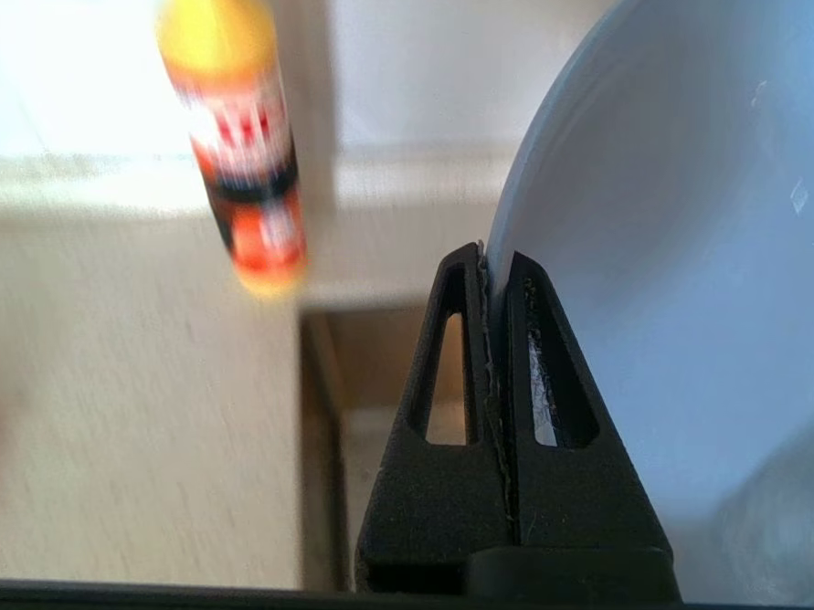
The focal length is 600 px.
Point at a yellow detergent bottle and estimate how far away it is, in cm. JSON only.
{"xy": [237, 129], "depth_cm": 32.2}
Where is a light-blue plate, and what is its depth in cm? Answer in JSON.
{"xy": [744, 258], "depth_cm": 18.2}
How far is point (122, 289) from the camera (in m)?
0.412
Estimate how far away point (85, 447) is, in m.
0.352
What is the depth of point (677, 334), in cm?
17.9
